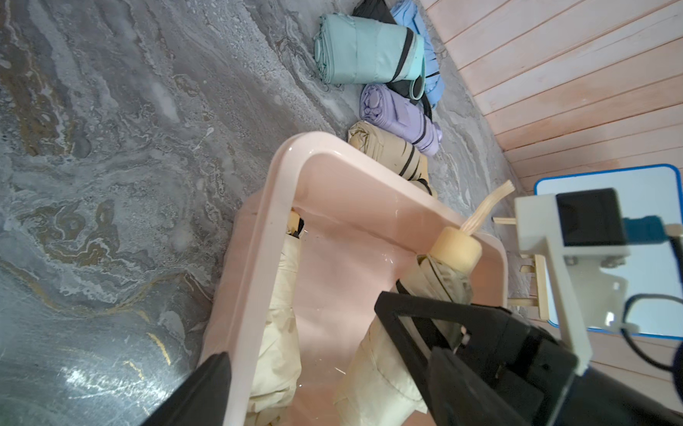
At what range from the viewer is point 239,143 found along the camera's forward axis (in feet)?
0.848

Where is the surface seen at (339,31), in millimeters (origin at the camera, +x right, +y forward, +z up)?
(-4, 301, 197)

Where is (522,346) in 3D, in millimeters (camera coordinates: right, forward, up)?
(86, 128, -60)

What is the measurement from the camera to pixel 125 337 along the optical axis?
0.191 metres

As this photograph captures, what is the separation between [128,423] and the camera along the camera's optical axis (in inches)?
7.39

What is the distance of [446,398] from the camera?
0.271ft

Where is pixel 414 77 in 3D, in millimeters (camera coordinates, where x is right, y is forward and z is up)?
(104, 380, 183)

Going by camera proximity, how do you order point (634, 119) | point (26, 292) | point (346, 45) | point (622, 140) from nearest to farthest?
point (26, 292) → point (346, 45) → point (634, 119) → point (622, 140)

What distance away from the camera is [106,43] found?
19.8 cm

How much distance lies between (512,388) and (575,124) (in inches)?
28.80

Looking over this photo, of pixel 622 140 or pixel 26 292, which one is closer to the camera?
pixel 26 292

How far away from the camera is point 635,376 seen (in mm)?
590

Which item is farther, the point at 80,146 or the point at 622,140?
the point at 622,140

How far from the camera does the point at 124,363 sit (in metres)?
0.190

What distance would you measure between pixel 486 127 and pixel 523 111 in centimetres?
9.3

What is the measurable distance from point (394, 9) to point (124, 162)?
400mm

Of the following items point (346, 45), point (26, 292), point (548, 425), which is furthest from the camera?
point (346, 45)

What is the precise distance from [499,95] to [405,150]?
42.1cm

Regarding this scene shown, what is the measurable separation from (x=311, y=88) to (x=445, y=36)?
40.3 cm

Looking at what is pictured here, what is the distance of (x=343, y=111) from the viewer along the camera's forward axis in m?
0.351

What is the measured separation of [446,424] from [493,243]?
23.1cm

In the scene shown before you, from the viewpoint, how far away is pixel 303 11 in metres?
0.322

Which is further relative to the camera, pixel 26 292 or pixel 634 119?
pixel 634 119
